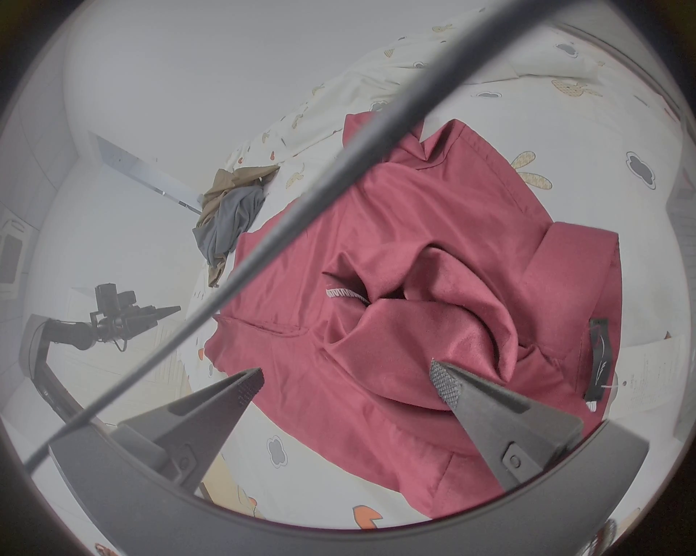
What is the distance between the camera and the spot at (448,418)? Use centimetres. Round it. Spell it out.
Eight centimetres.
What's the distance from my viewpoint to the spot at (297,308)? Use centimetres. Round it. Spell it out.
Twenty-four centimetres.
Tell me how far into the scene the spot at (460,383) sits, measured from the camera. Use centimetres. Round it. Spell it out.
Six centimetres.
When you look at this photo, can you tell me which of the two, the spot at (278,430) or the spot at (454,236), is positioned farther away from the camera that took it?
The spot at (278,430).
